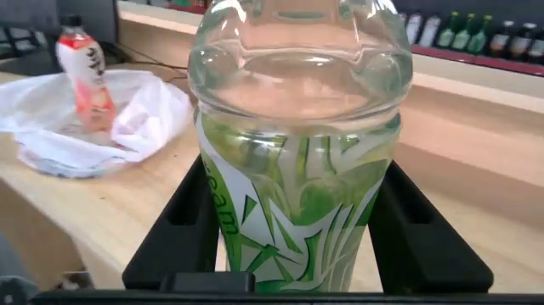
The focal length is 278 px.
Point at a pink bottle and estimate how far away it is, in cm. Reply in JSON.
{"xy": [85, 81], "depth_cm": 49.4}
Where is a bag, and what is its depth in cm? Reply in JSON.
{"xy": [157, 111], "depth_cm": 50.9}
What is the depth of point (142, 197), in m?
0.414
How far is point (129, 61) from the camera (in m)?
0.904
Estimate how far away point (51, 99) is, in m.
0.551
